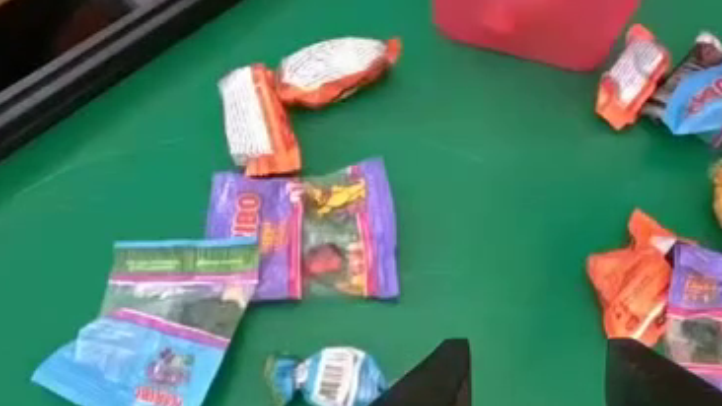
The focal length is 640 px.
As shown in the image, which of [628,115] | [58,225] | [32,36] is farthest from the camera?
[32,36]

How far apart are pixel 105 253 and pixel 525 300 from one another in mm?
205

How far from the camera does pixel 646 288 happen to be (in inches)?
11.49

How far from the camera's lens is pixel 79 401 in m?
0.277

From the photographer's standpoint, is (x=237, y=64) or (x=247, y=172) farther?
(x=237, y=64)

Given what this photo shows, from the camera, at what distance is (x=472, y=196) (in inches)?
13.53

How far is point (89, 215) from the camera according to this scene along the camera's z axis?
340 mm

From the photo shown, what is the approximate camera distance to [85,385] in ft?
0.914

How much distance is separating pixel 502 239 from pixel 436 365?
24.6 centimetres

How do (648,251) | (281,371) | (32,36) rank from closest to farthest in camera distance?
(281,371) → (648,251) → (32,36)

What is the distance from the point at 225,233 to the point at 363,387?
4.41 inches

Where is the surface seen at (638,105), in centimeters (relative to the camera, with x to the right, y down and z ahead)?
(16.3, -5.8, 36.2)

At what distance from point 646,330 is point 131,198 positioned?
0.266 m

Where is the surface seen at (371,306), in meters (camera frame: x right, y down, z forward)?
(0.006, 0.050, 0.307)

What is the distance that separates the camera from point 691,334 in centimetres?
28.5

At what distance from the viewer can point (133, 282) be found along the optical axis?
0.312 metres

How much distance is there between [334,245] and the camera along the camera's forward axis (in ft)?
1.053

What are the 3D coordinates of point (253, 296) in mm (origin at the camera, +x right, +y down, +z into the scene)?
(-49, 44, 305)

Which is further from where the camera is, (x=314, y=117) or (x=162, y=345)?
(x=314, y=117)

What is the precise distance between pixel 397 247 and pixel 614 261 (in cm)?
10.8

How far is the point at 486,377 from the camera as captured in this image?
0.934 feet

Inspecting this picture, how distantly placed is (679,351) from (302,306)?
18.3cm

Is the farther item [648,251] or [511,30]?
[511,30]
